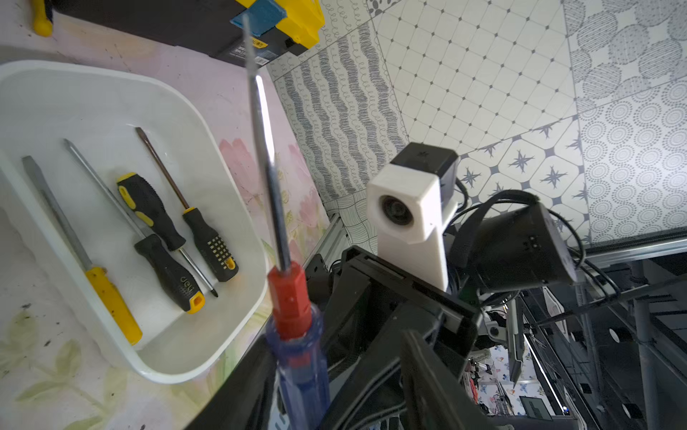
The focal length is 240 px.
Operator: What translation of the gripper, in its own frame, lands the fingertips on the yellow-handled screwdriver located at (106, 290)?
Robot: The gripper should go 19.3 cm left, 5.8 cm down and 8.7 cm forward.
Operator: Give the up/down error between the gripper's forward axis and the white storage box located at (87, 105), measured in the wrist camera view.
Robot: Target offset 6.8 cm up.
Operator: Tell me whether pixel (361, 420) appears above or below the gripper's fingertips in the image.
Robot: Pixel (361, 420) appears below the gripper's fingertips in the image.
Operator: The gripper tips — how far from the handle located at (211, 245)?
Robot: About 24.9 cm from the handle located at (211, 245).
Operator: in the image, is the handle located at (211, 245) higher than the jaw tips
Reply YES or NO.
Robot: YES.
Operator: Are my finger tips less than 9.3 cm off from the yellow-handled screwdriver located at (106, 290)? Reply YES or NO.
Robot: NO
